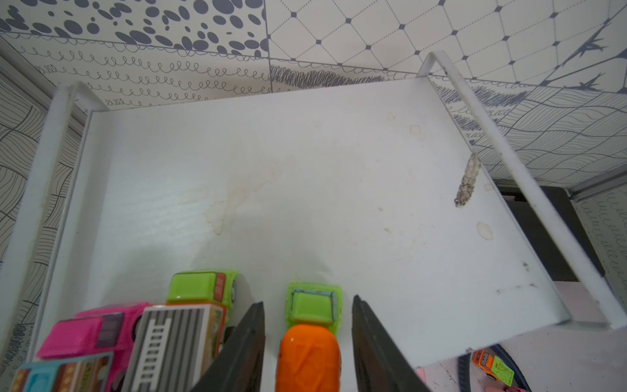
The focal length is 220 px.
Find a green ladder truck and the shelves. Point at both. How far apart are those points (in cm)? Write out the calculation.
Green ladder truck: pixel (201, 288), depth: about 9.9 cm
Shelves: pixel (305, 169), depth: about 16.0 cm
Gap across the image: about 7.2 cm
Depth gap = 16.0 - 9.9 = 6.1 cm
Straight-line distance = sqrt(gap across the image^2 + depth gap^2) = sqrt(7.2^2 + 6.1^2) = 9.4 cm
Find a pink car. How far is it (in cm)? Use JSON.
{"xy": [91, 329], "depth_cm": 9.0}
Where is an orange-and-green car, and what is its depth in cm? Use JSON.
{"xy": [310, 352], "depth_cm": 8.2}
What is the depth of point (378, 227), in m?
0.15
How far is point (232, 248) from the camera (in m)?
0.13
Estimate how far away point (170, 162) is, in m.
0.15
